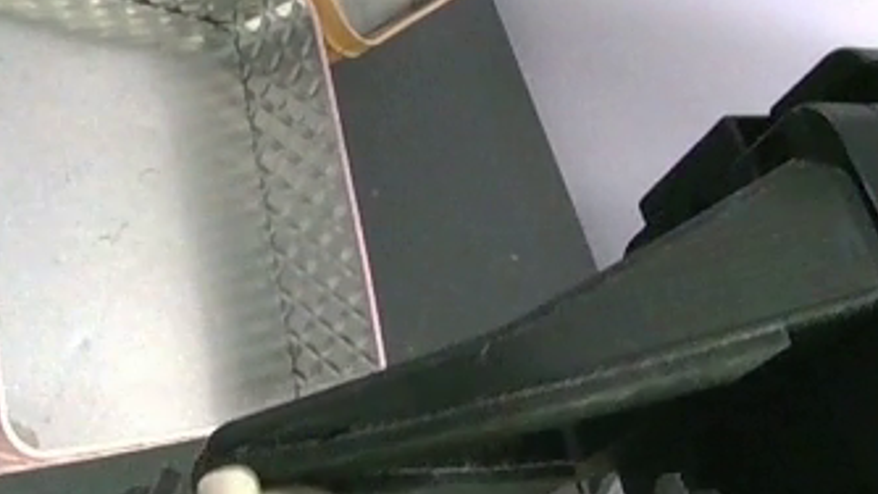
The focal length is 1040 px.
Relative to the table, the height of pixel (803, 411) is 24.2 cm.
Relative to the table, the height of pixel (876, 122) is 26.1 cm.
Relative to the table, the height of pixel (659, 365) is 23.7 cm.
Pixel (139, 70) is 0.0 cm above the table.
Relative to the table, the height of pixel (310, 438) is 20.8 cm.
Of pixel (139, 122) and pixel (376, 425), pixel (139, 122) is lower.
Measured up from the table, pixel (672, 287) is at 24.0 cm.
